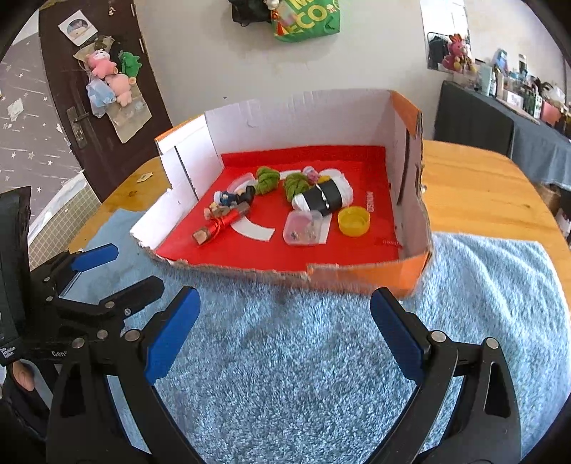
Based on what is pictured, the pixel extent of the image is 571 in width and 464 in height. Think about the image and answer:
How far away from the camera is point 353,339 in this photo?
134 mm

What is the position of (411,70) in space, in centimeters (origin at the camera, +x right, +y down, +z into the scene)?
(68.5, -84.4, 80.5)

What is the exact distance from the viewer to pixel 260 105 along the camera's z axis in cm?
27.6

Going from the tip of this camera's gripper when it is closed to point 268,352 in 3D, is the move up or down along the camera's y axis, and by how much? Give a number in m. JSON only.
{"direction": "down", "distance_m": 0.053}

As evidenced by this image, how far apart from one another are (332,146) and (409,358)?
27.7 centimetres

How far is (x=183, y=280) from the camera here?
205 millimetres

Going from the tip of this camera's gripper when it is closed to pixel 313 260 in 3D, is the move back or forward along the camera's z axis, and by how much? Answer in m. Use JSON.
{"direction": "forward", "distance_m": 0.055}

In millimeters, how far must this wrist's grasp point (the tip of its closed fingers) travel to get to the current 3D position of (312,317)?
43

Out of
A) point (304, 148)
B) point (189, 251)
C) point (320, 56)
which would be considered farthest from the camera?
point (320, 56)

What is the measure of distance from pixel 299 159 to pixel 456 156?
27.9 centimetres

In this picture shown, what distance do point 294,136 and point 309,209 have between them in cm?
13.6

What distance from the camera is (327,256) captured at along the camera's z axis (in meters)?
0.18

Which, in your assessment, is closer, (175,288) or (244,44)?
(175,288)

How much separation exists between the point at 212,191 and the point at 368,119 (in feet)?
0.80

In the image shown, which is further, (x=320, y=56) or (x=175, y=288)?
(x=320, y=56)

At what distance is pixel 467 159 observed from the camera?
27.3cm

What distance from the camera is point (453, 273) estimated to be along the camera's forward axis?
0.14 meters

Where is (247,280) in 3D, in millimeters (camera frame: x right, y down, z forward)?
(-33, 46, 189)

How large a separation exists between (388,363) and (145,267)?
0.27 metres

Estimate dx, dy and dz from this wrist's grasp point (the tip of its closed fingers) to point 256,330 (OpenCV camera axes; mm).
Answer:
(-22, 42, 25)

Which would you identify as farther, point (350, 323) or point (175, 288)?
point (175, 288)

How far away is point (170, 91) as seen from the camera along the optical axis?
122.9 cm

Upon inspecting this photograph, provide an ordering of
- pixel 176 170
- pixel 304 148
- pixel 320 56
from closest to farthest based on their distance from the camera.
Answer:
pixel 176 170
pixel 304 148
pixel 320 56

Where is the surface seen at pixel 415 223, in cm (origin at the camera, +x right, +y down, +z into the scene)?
(10.2, -0.3, 14.9)

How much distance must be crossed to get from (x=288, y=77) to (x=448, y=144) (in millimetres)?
1045

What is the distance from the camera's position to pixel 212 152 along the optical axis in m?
0.33

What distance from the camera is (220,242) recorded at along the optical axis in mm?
225
